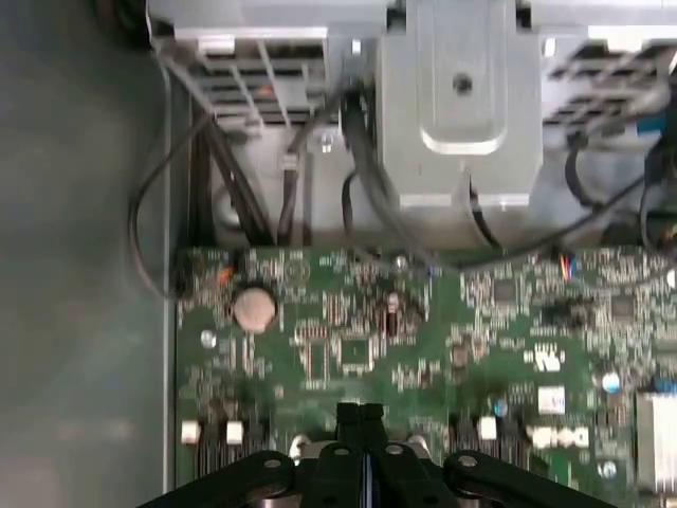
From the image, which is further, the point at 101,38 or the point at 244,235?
the point at 244,235

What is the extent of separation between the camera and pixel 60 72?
0.414 feet

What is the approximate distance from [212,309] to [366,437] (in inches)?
4.38

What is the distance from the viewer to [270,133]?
0.222 metres

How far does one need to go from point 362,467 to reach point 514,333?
0.130m

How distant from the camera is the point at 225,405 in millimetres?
204

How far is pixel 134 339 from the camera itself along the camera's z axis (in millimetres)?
172

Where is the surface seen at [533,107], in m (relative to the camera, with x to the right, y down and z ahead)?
(0.060, -0.046, 0.126)

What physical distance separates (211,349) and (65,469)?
8.4 cm

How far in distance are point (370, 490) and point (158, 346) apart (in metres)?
0.125

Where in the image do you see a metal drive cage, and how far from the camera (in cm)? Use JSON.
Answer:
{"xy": [460, 101], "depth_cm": 12.6}

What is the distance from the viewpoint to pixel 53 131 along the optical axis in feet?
0.404

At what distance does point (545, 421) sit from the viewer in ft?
0.669

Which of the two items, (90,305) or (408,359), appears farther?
(408,359)

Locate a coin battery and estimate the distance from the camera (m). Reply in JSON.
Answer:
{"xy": [255, 310], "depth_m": 0.202}

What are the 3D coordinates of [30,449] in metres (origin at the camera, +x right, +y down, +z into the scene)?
(-0.084, 0.052, 0.113)

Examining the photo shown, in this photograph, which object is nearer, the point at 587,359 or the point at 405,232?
the point at 405,232

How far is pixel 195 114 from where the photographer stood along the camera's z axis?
203 mm

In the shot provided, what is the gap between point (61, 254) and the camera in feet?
0.418
